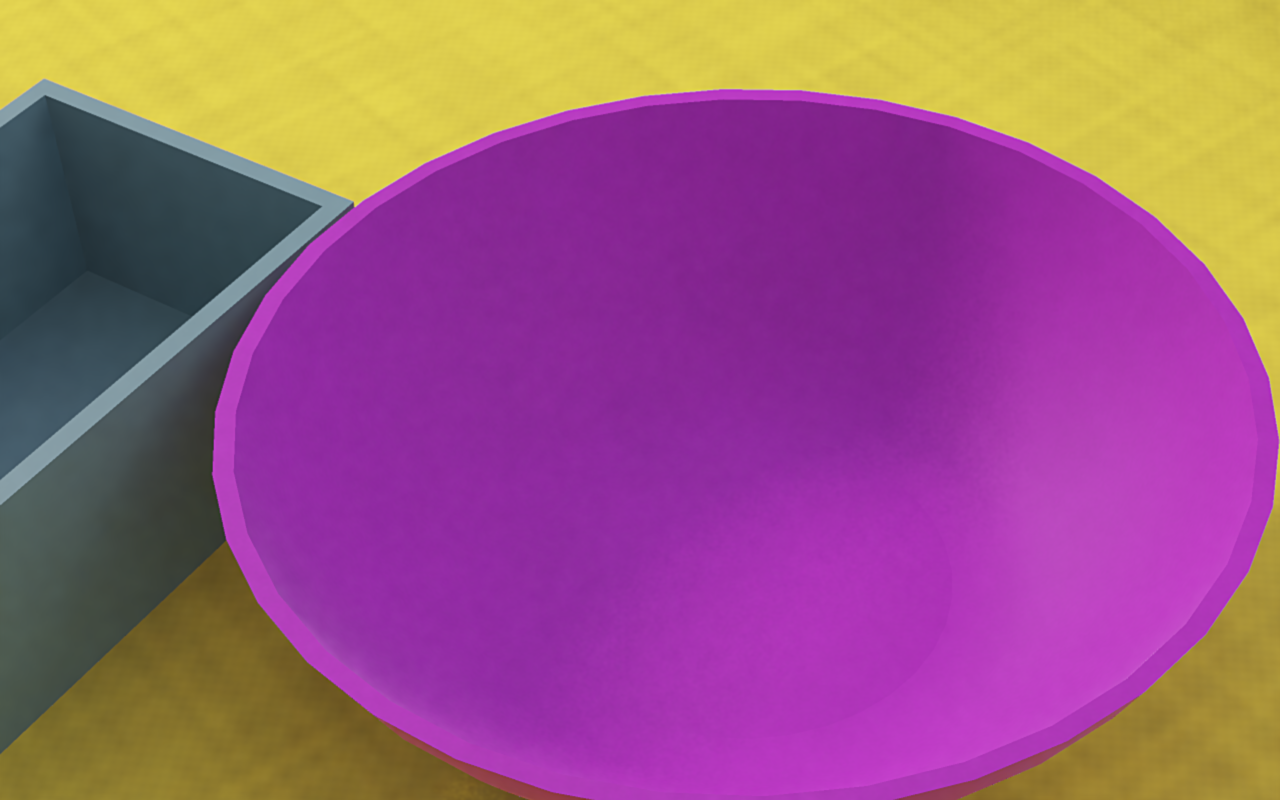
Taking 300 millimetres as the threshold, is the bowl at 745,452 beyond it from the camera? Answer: yes
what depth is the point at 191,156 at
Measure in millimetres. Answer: 411
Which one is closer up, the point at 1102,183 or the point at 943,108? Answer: point at 1102,183
